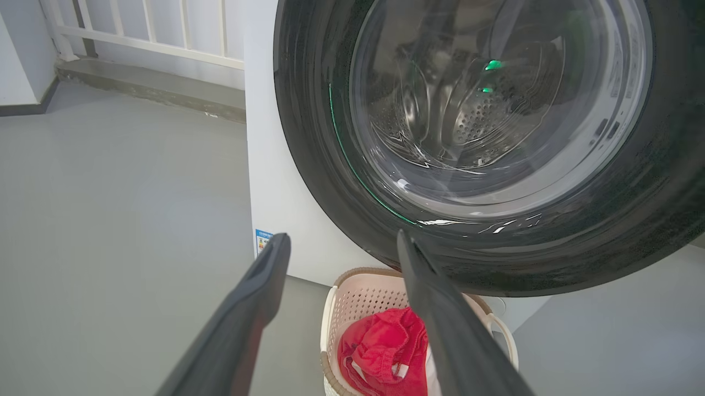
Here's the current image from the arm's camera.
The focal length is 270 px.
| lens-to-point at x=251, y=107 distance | 0.363 m. |
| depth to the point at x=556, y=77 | 0.299 m. |
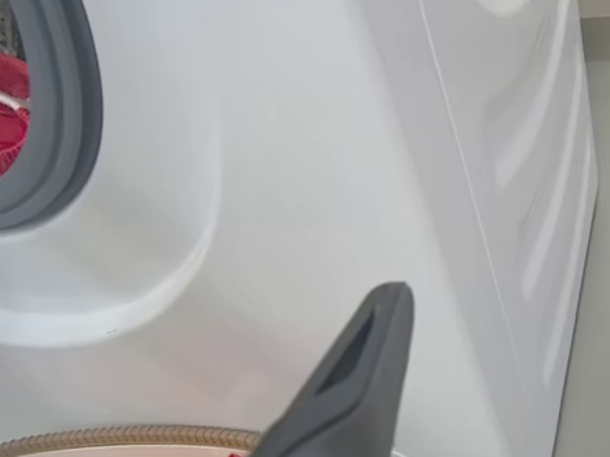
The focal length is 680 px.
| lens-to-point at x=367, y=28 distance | 0.229 m. |
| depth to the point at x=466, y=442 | 0.372 m. |
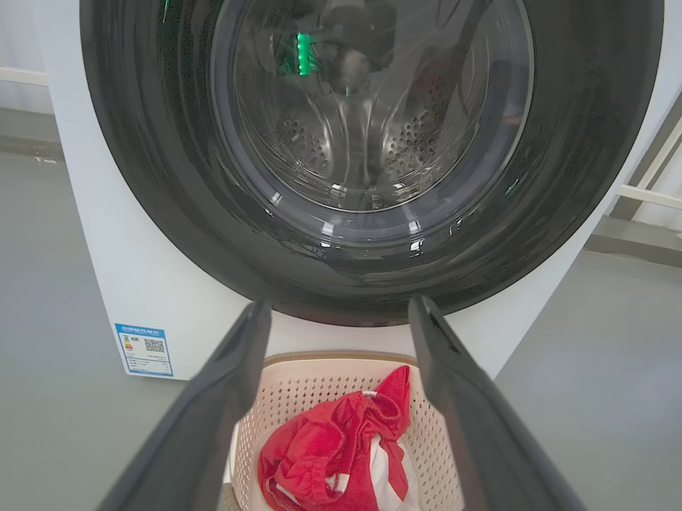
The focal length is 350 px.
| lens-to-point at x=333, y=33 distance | 0.281 m. |
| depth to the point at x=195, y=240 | 0.341 m. |
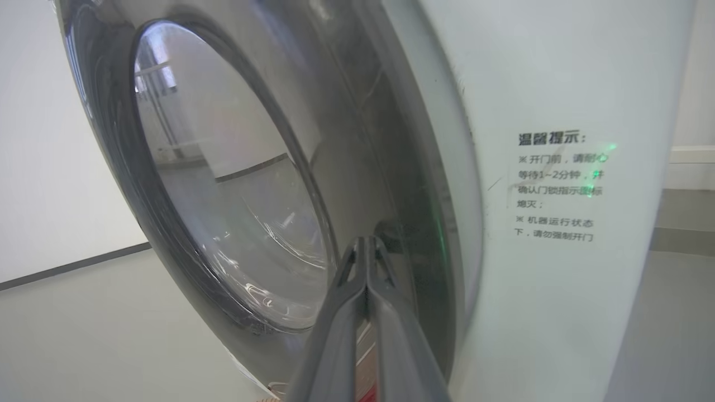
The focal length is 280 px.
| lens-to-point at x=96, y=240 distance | 1.140 m. |
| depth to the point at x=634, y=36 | 0.069 m. |
